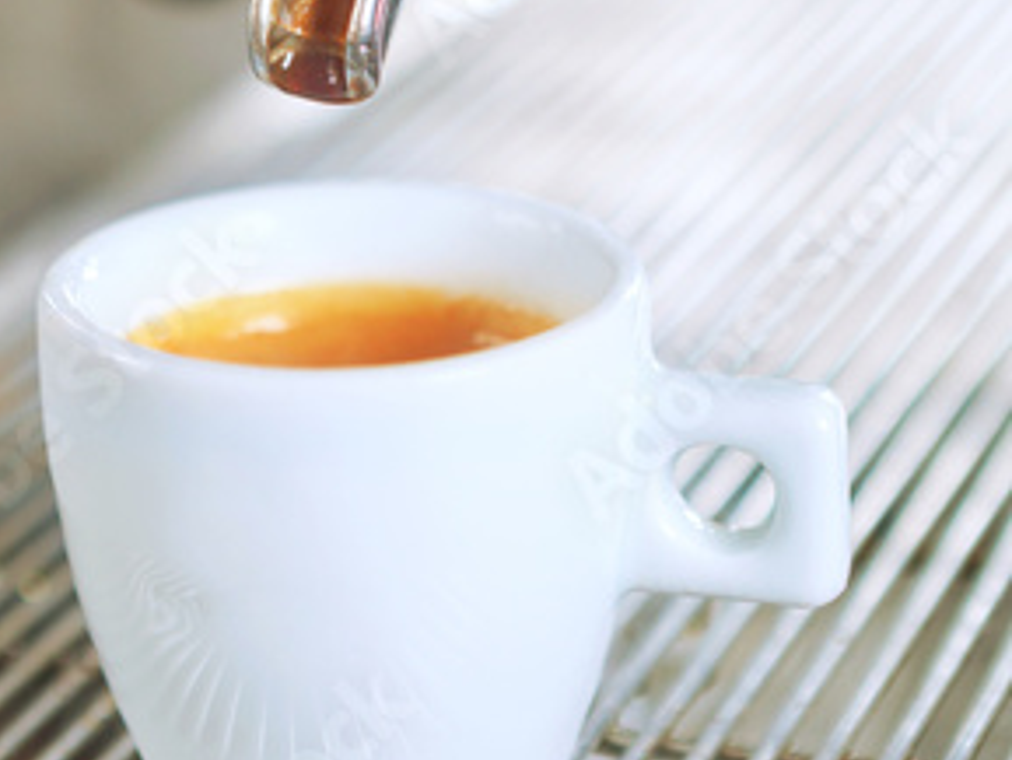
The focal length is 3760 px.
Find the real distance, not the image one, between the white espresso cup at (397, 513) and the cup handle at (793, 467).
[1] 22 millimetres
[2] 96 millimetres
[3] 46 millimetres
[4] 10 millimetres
[3]

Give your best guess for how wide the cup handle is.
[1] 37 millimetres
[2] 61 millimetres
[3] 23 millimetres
[3]

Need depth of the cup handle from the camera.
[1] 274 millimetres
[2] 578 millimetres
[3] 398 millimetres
[3]

